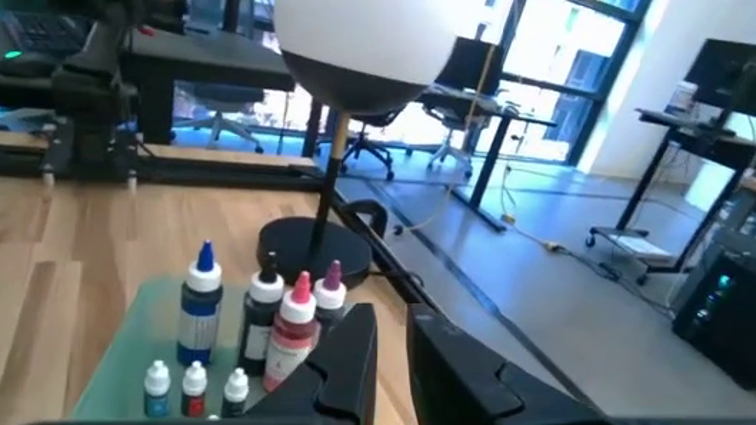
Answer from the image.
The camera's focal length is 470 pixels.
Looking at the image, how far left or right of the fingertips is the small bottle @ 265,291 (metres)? left 0.08 m
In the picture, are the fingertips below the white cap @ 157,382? no
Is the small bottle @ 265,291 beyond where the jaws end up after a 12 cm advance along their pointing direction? yes
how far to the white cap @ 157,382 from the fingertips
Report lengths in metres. about 0.29 m
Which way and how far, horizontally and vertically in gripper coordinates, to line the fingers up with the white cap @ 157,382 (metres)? left 0.15 m; down 0.16 m
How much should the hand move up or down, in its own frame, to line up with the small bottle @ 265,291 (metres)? down 0.12 m
